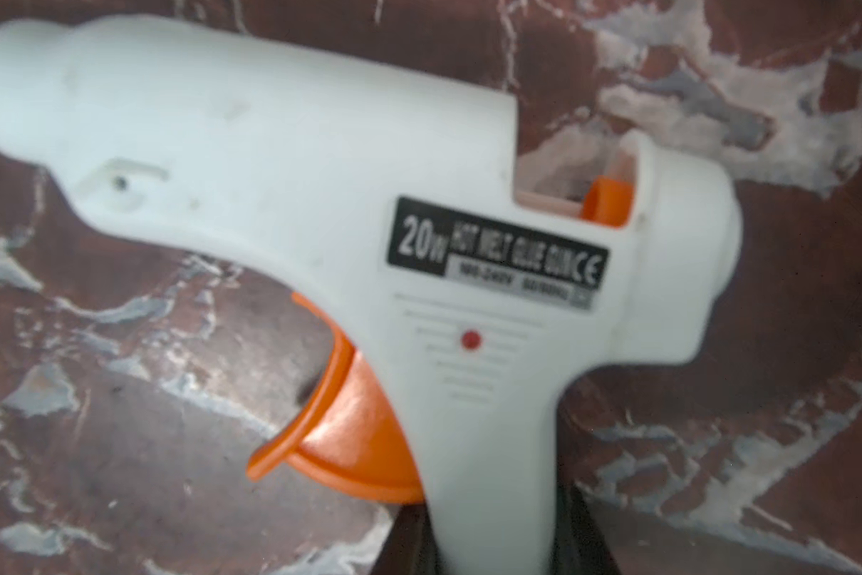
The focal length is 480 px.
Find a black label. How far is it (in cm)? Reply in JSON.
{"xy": [452, 245], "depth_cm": 6.4}
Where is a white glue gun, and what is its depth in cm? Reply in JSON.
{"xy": [318, 167], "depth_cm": 6.2}
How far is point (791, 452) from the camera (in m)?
0.10
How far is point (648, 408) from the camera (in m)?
0.09
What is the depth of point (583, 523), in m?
0.08
